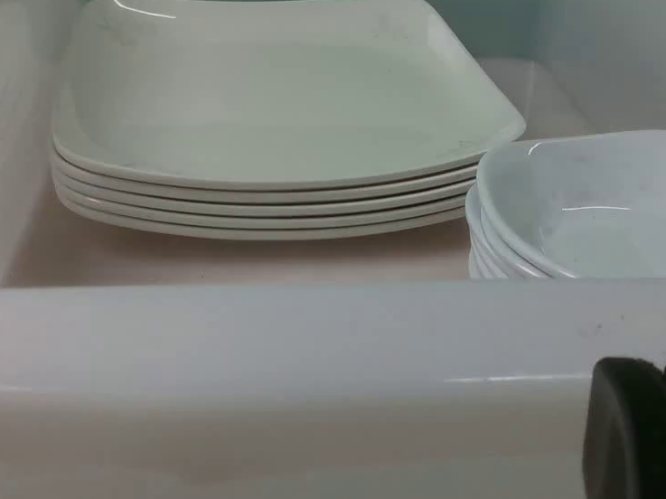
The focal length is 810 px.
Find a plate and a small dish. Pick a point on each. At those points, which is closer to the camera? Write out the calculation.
Plate: at (323, 92), depth: about 46.6 cm
Small dish: at (641, 203), depth: about 34.2 cm
Depths: 34.2 < 46.6
Closer to the camera: small dish
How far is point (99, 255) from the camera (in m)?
0.37
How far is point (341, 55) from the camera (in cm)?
50.0
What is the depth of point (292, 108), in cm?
45.0
